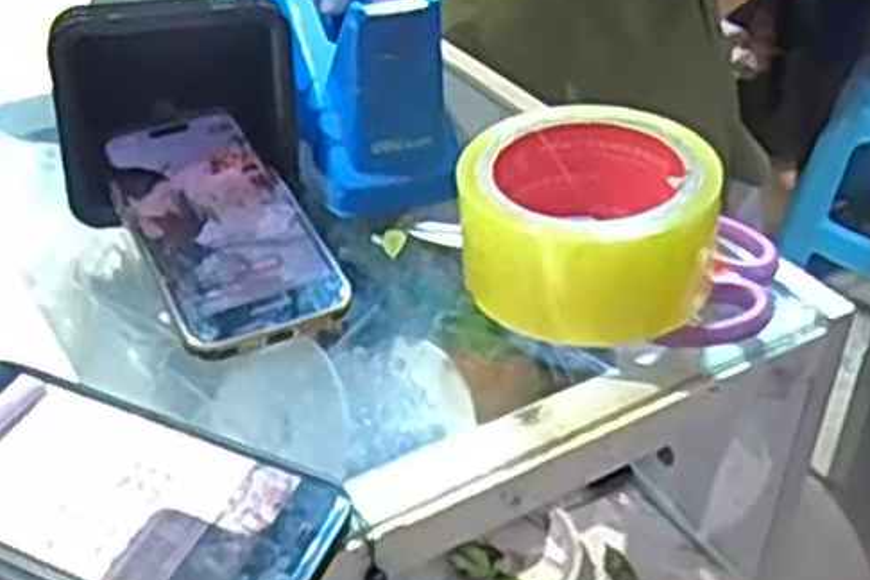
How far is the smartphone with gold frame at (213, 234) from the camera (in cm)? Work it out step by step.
Edge pixels: (168, 120), (280, 341)
Physical size ~ 11.0 cm
Size in pixels = sqrt((280 - 168)**2 + (341 - 120)**2) = 248 px
Focal length ~ 1140 px
Distance = focal length * physical size / size in pixels = 1140 * 11.0 / 248 = 50.6 cm
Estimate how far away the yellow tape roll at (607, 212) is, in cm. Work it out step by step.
Edge pixels: (459, 218), (719, 218)
Physical size ~ 10.7 cm
Size in pixels = 719 - 459 = 260 px
Distance = focal length * physical size / size in pixels = 1140 * 10.7 / 260 = 46.9 cm
